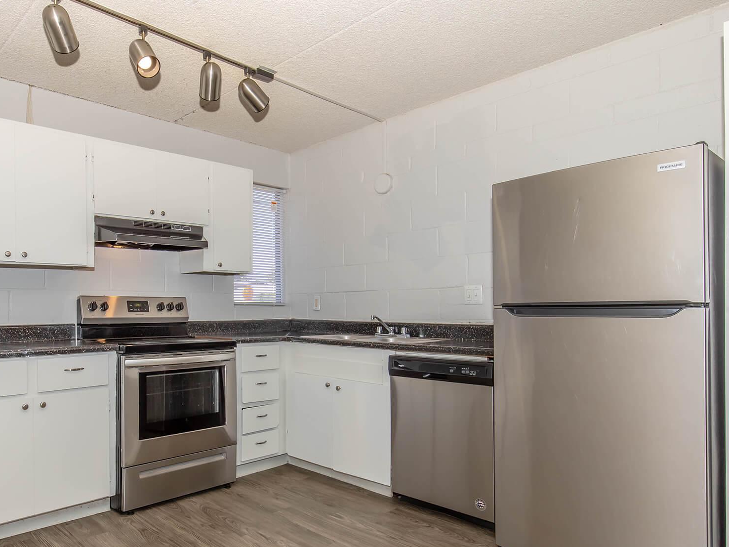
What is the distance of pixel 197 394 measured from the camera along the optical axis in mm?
3171

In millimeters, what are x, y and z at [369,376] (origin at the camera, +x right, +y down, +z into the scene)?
(10, 620, 3274)

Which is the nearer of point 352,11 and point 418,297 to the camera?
point 352,11

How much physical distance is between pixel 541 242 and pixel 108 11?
2184mm

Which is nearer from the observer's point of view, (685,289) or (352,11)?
(685,289)

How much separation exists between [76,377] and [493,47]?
111 inches

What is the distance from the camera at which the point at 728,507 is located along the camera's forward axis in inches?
85.4

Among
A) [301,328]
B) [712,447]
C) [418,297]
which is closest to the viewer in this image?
[712,447]

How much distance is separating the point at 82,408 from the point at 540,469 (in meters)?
2.24

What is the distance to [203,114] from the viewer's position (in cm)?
380

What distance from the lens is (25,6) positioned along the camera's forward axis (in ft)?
7.68

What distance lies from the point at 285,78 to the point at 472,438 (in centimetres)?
231

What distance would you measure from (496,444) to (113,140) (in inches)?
118

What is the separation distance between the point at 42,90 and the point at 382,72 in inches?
82.2

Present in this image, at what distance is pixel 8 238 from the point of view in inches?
105

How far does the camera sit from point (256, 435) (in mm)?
3537

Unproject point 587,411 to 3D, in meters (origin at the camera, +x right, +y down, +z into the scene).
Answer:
(0.86, 0.55, 2.30)

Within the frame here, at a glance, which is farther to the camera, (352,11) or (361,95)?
(361,95)

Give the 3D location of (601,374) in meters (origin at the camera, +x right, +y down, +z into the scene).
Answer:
(0.90, 0.40, 2.28)

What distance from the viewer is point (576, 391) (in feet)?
7.65

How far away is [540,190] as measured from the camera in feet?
8.07

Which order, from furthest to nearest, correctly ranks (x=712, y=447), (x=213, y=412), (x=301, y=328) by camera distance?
(x=301, y=328)
(x=213, y=412)
(x=712, y=447)

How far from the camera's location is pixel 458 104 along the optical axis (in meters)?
3.74
